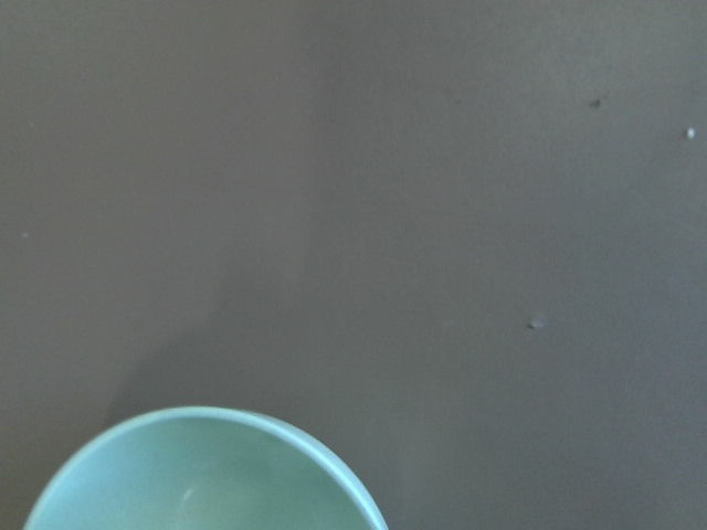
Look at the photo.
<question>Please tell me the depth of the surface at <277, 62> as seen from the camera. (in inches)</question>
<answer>10.2 in</answer>
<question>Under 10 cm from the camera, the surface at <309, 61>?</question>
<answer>no</answer>
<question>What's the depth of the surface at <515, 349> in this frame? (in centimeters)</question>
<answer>22.4 cm</answer>
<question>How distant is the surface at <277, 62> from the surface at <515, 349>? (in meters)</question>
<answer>0.181 m</answer>
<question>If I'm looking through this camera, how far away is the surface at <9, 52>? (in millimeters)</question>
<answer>295 mm</answer>
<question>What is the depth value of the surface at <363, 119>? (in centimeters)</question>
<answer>24.7 cm</answer>
